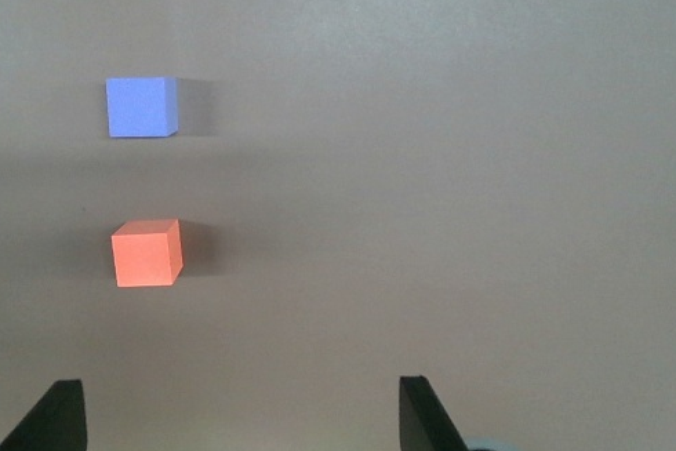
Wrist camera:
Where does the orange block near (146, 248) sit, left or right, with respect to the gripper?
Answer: left
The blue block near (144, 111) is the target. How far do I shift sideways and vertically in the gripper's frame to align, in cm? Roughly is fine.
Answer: It's 12 cm left and 10 cm up in the gripper's frame.
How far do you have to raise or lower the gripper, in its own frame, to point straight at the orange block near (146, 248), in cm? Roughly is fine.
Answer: Move 5 cm down.
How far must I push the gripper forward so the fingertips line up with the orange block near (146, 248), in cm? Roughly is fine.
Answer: Approx. 42 cm.
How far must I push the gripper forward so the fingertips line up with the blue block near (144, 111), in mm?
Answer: Looks like 396 mm.
